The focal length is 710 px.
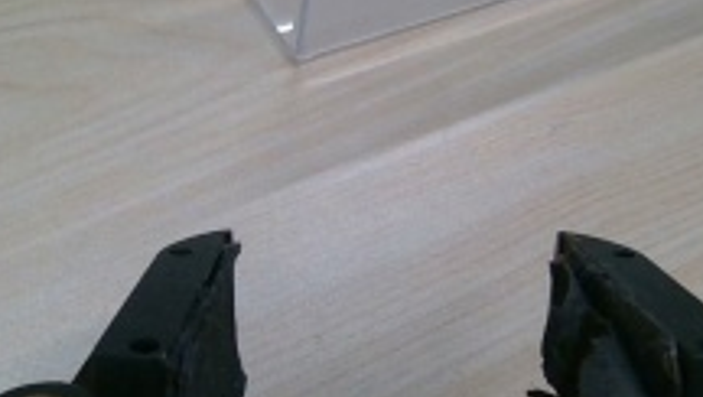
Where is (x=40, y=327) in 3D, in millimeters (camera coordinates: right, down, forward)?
(-60, 25, 134)

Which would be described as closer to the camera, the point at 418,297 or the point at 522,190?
the point at 418,297

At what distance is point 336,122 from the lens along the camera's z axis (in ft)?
0.577

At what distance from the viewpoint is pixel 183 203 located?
0.510 ft

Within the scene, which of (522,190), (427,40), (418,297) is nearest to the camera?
(418,297)

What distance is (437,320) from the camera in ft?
0.487

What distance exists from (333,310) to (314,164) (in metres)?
0.038

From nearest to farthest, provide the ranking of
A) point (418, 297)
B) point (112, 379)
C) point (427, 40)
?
1. point (112, 379)
2. point (418, 297)
3. point (427, 40)

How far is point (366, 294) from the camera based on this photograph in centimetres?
14.9

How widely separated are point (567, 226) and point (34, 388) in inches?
5.12

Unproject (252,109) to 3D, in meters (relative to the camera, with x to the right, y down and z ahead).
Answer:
(-0.024, -0.022, 0.174)

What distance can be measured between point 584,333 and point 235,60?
0.120 m

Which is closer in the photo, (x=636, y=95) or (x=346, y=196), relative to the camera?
(x=346, y=196)

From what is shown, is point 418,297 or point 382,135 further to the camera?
point 382,135

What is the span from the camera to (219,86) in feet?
0.578

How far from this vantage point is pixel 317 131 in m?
0.173

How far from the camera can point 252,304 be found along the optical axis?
0.144m

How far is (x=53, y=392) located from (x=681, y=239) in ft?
0.494

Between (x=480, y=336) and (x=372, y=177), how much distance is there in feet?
0.148

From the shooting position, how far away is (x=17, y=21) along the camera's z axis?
7.02 inches

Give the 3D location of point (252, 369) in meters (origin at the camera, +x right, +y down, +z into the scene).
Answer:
(-0.019, 0.033, 0.136)

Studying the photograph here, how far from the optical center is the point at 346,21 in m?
0.180

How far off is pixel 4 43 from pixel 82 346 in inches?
3.32
